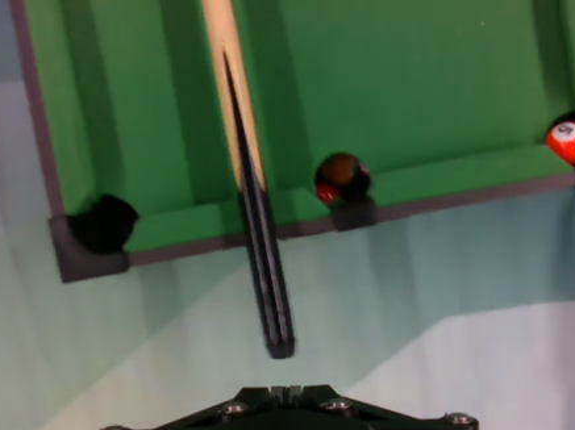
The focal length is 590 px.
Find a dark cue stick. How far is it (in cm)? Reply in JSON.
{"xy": [263, 249], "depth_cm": 33.2}
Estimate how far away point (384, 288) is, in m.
0.43
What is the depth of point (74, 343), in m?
0.42
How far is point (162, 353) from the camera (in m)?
0.42
